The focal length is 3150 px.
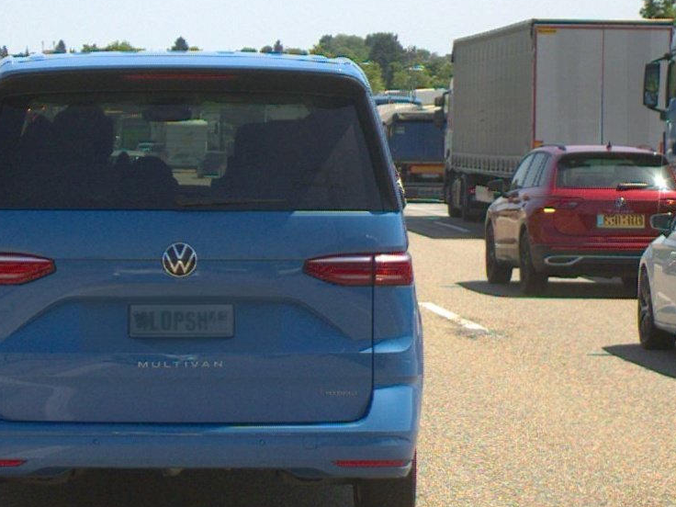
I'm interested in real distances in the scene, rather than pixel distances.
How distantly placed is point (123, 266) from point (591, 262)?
22.1 m

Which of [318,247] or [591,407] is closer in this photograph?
[318,247]

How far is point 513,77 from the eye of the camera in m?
63.7

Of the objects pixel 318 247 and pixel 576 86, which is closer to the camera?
pixel 318 247

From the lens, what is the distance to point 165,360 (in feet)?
37.3

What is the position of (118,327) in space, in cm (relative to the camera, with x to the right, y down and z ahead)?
(-79, 27, 1138)

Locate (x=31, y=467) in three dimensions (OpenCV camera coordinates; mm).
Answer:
(-1104, 765, 11316)

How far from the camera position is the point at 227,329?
37.6ft

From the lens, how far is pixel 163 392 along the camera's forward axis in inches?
447

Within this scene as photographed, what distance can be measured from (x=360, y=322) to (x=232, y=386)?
1.70 ft

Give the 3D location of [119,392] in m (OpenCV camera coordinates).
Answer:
(-0.79, 0.50, 11.35)

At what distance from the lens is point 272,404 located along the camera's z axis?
1139 cm

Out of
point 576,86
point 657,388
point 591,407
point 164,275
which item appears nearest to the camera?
point 164,275

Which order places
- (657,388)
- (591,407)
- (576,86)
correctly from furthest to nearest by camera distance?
(576,86)
(657,388)
(591,407)

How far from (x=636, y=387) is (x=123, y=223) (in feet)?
30.2

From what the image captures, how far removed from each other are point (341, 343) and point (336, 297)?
17 centimetres

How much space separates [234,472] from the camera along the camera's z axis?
11286 mm

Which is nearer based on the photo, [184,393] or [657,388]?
[184,393]

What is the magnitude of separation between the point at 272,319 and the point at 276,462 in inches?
20.0

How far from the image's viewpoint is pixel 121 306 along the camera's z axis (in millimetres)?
11366

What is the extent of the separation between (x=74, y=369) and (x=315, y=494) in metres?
1.15

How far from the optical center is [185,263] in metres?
11.3

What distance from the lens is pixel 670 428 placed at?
56.4 ft
